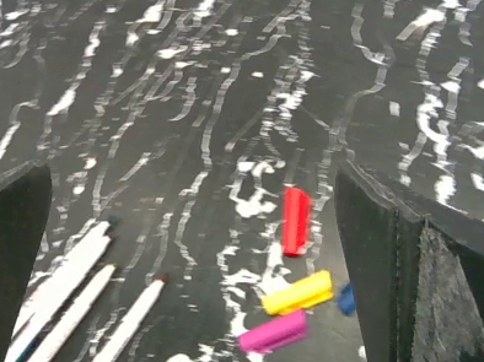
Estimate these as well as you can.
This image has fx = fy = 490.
How far should the end effector advance along its axis to be level with the yellow cap at (297, 292)?
-> 0.016 m
The red cap at (294, 219): how far in front of the fingers, along the direction the hand points?
A. 0.058 m
B. 0.029 m
C. 0.007 m
D. 0.014 m
-> A. 0.058 m
Test item: indicate whether the yellow cap at (297, 292) is located left or right of the gripper.
A. right
B. left
-> A. right
What is the distance between the camera and the purple cap at (273, 329)?
A. 0.275 m
B. 0.075 m
C. 0.144 m
D. 0.526 m
-> A. 0.275 m
